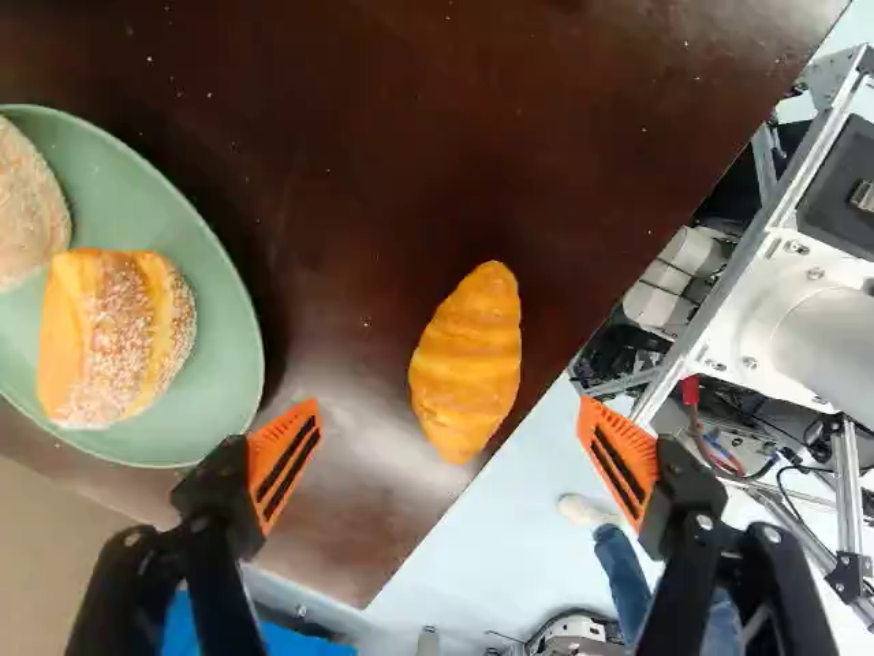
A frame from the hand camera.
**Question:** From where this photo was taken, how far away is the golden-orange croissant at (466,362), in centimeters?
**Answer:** 18.1 cm

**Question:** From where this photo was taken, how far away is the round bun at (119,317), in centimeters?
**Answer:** 17.1 cm

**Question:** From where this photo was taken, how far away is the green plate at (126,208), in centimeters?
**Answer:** 19.3 cm

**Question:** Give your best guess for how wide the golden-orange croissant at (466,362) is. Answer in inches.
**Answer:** 2.5 in

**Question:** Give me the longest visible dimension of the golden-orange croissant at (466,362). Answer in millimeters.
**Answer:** 113 mm

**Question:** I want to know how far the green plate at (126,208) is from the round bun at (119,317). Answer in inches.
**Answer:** 2.9 in

